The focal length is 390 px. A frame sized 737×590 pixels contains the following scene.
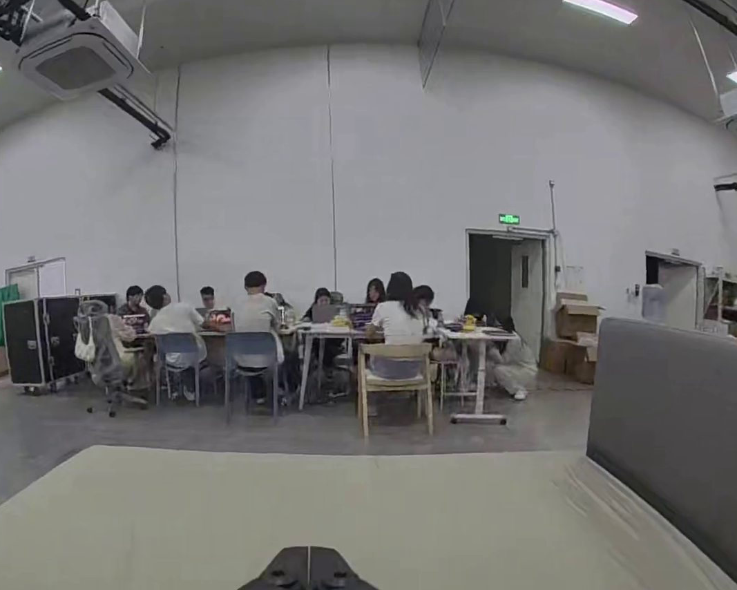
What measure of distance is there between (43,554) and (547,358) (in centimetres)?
632.8

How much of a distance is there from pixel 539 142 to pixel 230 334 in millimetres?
6063

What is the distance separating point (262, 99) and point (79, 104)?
3747mm

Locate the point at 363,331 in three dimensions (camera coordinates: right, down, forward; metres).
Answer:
(-0.039, 0.309, 3.308)

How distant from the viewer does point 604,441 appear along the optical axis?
1.168 metres

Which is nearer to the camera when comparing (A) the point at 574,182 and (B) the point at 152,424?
(B) the point at 152,424

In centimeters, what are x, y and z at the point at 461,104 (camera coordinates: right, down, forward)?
(162.4, -326.5, 621.9)

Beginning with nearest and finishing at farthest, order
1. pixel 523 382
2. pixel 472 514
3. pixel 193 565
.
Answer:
1. pixel 193 565
2. pixel 472 514
3. pixel 523 382

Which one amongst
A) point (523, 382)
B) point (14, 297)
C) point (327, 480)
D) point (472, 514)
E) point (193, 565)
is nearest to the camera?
point (193, 565)

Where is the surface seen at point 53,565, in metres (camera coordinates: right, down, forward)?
(-0.684, 0.559, 0.513)

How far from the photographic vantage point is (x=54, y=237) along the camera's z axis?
5.722 meters

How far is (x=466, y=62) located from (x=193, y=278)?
5974 millimetres

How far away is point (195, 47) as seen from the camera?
5.513 metres

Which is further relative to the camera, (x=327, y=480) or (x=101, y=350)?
(x=101, y=350)

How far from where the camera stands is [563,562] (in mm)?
659

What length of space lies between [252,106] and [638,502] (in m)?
6.864

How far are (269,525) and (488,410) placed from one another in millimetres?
3170

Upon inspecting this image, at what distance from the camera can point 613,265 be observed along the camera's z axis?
6384 mm

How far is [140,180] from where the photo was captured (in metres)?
5.847

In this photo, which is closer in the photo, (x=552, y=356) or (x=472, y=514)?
(x=472, y=514)

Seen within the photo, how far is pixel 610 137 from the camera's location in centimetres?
640.4

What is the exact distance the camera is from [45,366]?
3.790 metres

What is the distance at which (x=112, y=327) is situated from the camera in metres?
3.159
